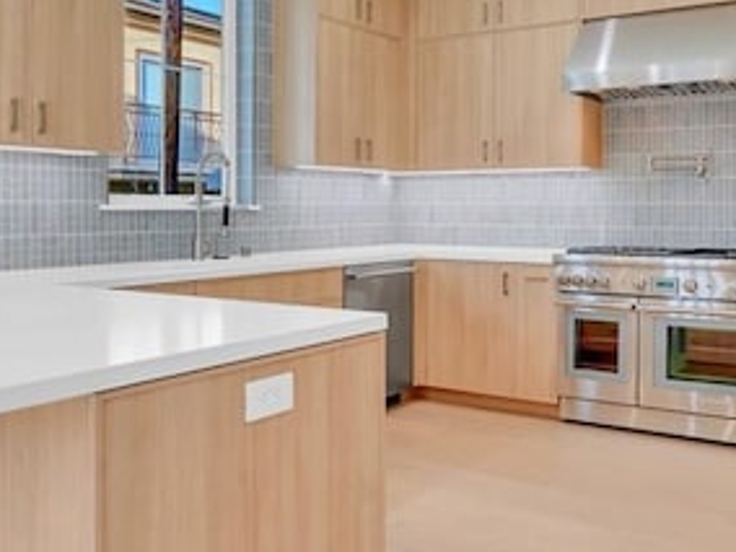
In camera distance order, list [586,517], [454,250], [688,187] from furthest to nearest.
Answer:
[454,250] → [688,187] → [586,517]

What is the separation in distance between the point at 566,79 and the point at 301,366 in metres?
2.93

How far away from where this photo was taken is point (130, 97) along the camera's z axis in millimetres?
4123

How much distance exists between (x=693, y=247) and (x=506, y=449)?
5.15 feet

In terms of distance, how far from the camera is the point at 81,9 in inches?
132

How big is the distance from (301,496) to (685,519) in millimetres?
1741

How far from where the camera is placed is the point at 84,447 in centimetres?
146

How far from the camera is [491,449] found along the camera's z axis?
384 cm

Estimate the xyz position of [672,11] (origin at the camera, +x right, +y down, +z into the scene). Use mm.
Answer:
(1638, -1420, 3914)

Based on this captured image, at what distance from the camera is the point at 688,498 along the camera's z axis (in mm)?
3069

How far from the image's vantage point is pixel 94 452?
1452 mm

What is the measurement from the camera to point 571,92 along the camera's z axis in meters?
4.17

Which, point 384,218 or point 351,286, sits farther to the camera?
point 384,218

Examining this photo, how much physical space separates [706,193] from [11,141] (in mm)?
3371

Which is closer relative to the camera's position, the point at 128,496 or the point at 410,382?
the point at 128,496

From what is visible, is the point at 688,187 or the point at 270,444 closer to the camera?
the point at 270,444

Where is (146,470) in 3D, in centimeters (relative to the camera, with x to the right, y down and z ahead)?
(-38, 34, 153)

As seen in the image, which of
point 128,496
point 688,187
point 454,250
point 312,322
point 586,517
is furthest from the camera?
point 454,250

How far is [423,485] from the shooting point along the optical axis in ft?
11.2

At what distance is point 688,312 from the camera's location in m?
3.74

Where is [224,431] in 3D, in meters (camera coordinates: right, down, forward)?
(-0.27, 0.30, 1.66)

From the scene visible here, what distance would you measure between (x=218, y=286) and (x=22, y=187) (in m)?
0.89

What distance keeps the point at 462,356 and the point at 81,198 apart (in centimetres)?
215
